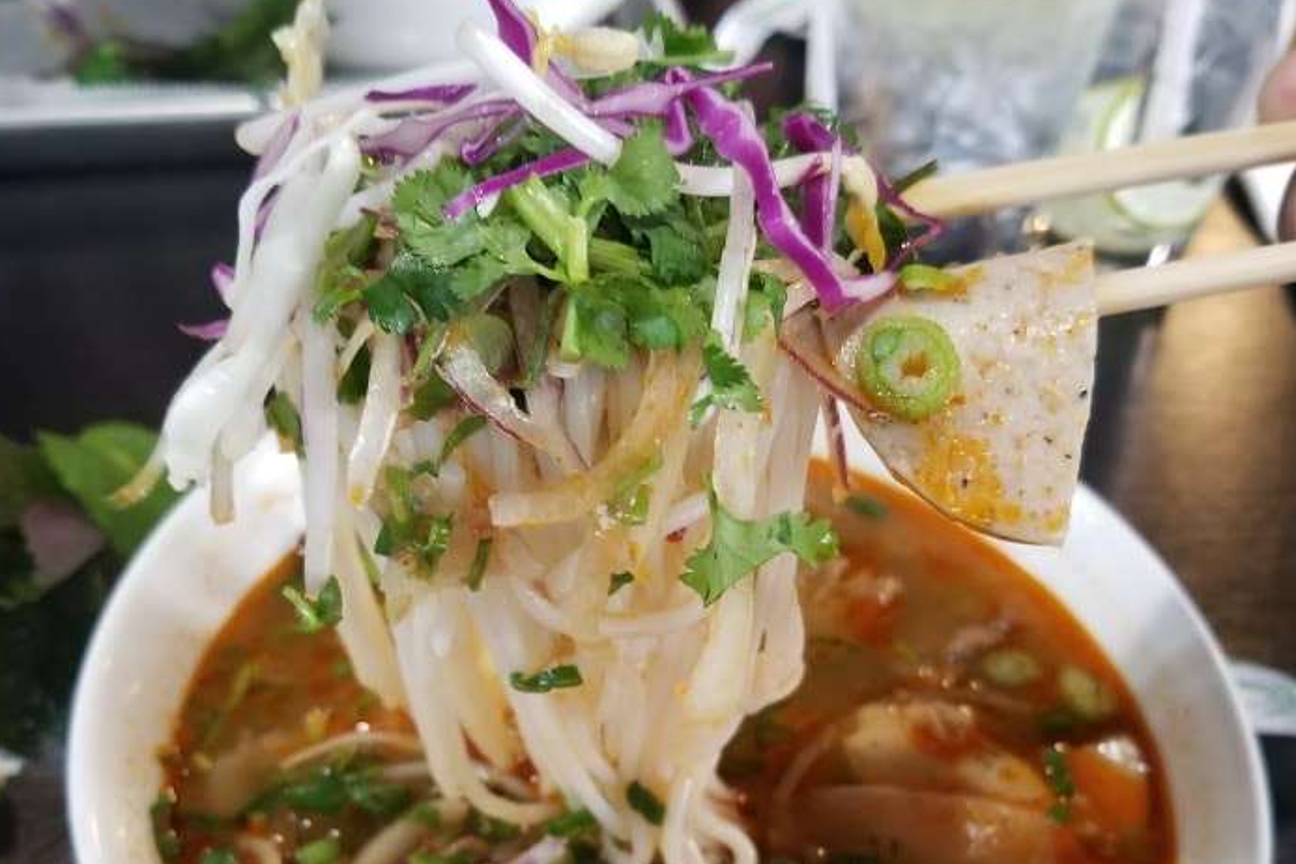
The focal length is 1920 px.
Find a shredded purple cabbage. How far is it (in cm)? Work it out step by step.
Location: (773, 204)
Edge pixels: (696, 88), (853, 303)
Apparent span = √((853 - 696)² + (303 - 88)²) = 266 px
Real span ≈ 3.3 cm
Distance from the camera = focal length × real span / apparent span = 1920 × 3.3 / 266 = 23.8 cm
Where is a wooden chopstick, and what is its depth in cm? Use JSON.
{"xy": [1166, 159], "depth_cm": 29.1}
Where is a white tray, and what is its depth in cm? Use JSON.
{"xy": [21, 128], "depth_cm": 50.6}
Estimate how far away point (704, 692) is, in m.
0.290
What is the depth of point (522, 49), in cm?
24.3
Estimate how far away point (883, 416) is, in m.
0.257
